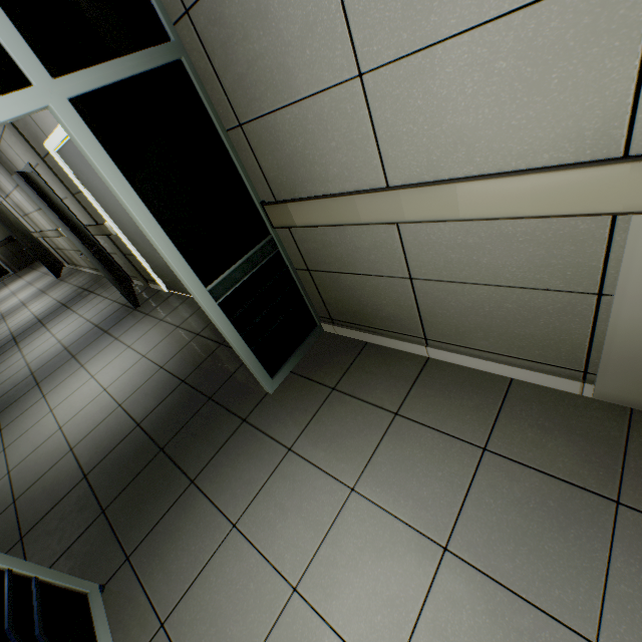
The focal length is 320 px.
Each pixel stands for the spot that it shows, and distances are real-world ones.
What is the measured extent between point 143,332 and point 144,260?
3.70 ft

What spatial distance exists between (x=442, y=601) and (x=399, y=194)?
66.2 inches

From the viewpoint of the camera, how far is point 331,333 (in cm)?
274

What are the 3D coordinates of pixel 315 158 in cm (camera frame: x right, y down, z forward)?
(-3, -82, 163)

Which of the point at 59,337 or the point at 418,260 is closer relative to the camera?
the point at 418,260

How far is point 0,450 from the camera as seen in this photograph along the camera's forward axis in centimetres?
332

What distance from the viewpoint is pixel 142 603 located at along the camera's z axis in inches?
66.0

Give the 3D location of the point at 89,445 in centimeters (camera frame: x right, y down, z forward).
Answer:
(-204, 110, 283)

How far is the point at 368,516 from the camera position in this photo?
5.20 feet

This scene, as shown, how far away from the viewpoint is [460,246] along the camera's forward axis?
148 cm

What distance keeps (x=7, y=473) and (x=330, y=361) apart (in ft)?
10.5

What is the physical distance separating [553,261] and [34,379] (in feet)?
19.0

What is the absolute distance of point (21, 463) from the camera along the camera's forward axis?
118 inches

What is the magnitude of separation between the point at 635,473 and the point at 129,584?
2540 mm

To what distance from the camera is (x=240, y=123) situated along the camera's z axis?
1767 mm

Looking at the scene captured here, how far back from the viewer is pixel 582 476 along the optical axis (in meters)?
1.39

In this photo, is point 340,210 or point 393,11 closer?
point 393,11

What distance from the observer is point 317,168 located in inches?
65.4

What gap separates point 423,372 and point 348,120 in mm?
1498

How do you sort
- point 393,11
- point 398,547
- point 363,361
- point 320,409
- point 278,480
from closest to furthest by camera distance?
point 393,11, point 398,547, point 278,480, point 320,409, point 363,361

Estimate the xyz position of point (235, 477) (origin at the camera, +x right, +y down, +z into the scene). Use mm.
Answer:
(-543, 993, 2031)

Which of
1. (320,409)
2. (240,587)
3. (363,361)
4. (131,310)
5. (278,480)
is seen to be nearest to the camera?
(240,587)
